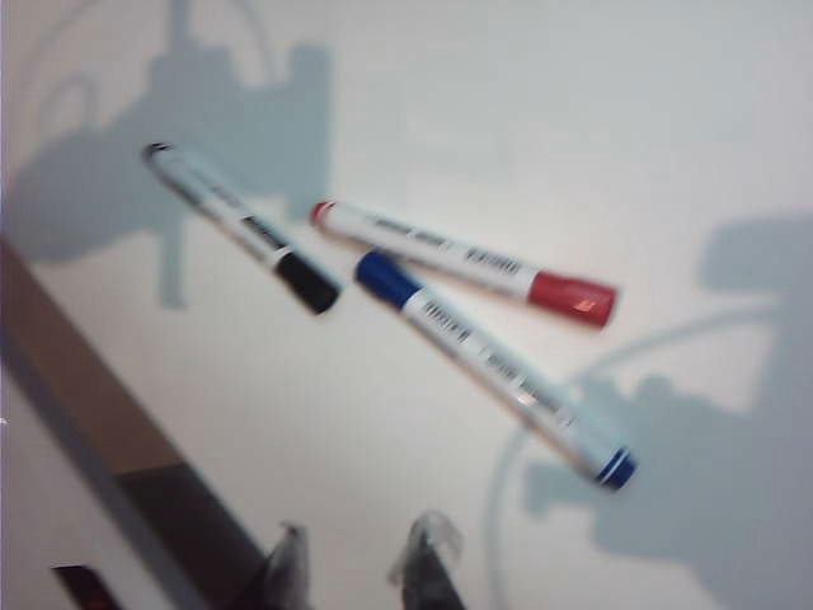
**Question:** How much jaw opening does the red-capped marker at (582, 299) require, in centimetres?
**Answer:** 1.4 cm

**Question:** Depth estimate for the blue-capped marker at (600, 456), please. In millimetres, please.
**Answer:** 220 mm

